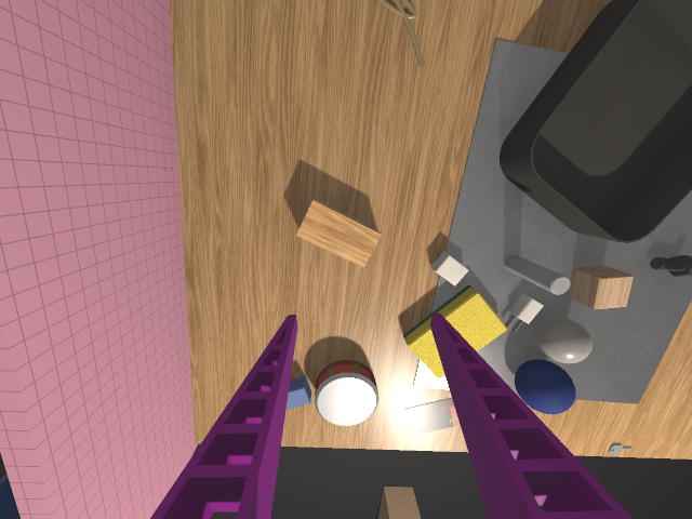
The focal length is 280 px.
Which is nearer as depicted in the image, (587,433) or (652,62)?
(652,62)

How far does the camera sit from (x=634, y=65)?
0.30 m

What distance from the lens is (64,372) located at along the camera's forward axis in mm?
189

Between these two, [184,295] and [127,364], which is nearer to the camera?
[127,364]

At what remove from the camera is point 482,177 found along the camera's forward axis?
0.33 meters

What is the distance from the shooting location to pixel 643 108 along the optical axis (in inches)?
12.27

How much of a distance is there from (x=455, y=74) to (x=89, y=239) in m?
0.36

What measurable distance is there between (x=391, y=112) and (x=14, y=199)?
302 mm

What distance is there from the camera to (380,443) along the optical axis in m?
0.43

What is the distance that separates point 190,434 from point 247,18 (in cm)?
51.3

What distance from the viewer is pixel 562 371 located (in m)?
0.36

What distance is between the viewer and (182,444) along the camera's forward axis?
0.38 metres

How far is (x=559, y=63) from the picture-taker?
29.7cm

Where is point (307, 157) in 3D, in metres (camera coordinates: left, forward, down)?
(0.043, 0.313, -0.114)

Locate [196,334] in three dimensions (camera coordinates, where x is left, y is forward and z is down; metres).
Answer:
(0.195, 0.367, 0.098)

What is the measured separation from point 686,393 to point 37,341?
780 millimetres

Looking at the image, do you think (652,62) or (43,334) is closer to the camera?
(43,334)
